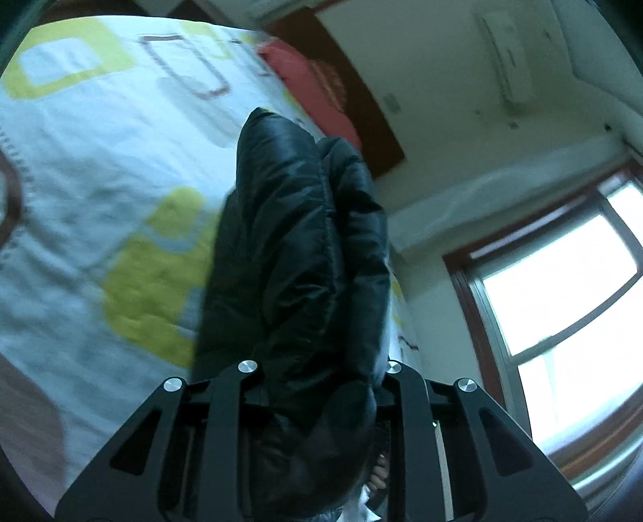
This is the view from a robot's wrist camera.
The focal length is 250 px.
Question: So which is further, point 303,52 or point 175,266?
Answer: point 303,52

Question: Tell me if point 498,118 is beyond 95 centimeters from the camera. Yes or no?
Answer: Yes

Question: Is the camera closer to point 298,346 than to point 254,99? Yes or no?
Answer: Yes

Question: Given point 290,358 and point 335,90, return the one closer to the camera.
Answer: point 290,358

